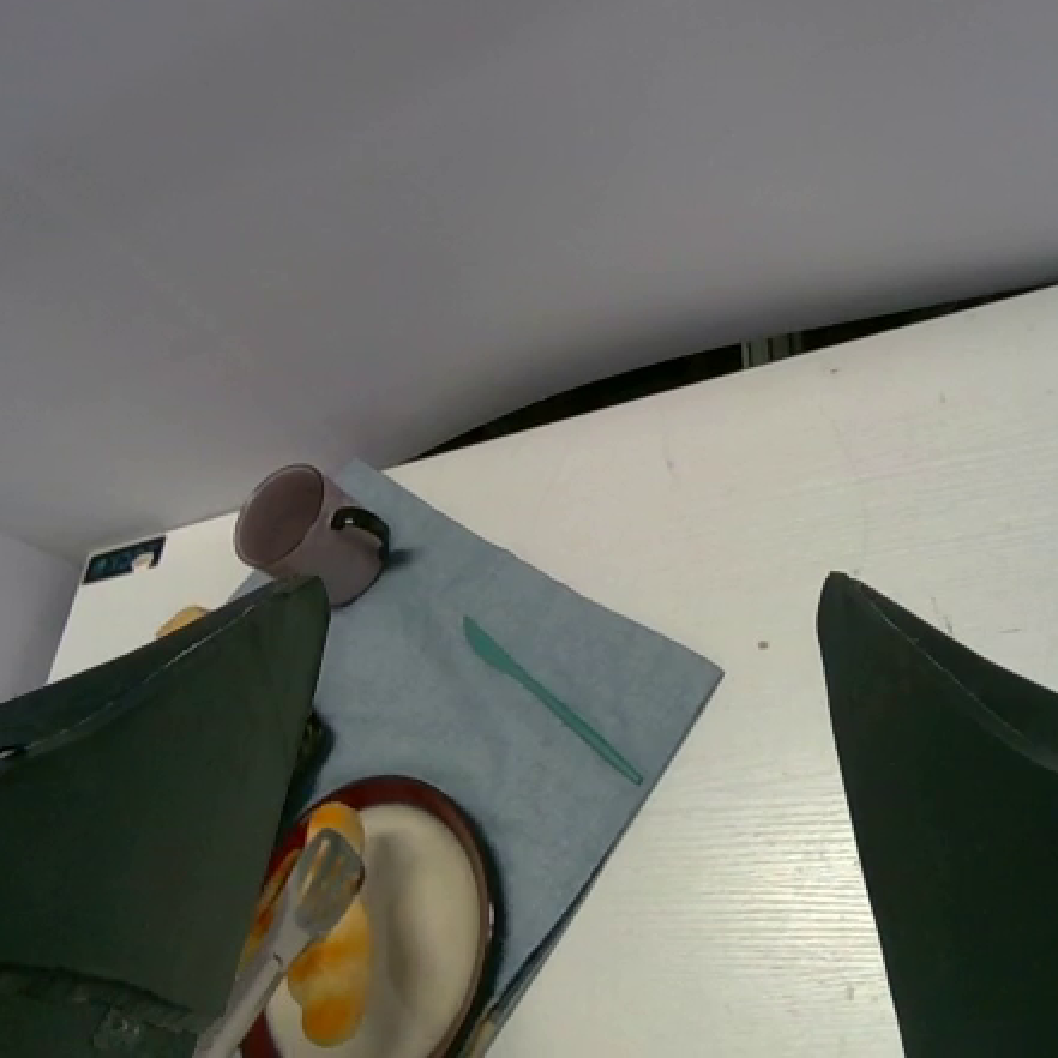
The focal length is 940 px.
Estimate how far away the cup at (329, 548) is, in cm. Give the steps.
Real size: about 11.5 cm
Opposite edges: (253, 497), (372, 577)
Size in the image = sqrt((372 - 253)^2 + (577 - 497)^2) = 143 px
Depth = focal length * real size / size in the image = 940 * 11.5 / 143 = 75.6 cm
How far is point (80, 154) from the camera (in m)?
0.573
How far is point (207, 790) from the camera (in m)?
0.105
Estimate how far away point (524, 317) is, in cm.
69.6
